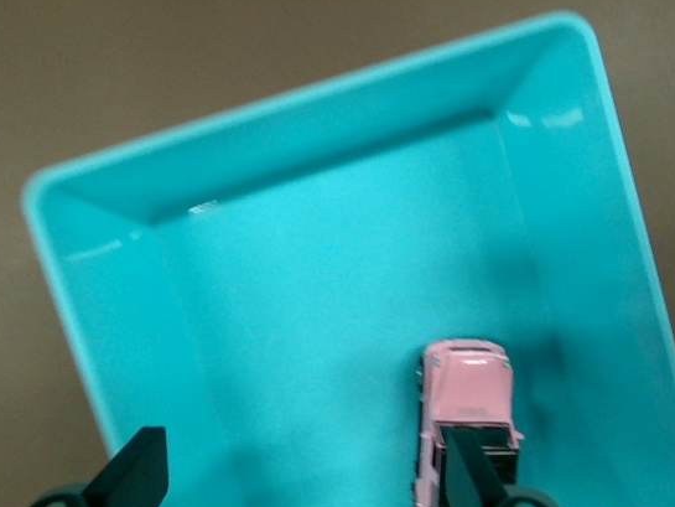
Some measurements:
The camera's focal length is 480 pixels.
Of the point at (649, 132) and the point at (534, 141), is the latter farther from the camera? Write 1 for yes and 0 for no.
0

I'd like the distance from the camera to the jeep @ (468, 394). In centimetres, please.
26.5 centimeters

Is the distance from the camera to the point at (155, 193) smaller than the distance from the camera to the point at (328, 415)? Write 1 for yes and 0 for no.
1

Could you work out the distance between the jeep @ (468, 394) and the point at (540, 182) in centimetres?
12.3 centimeters

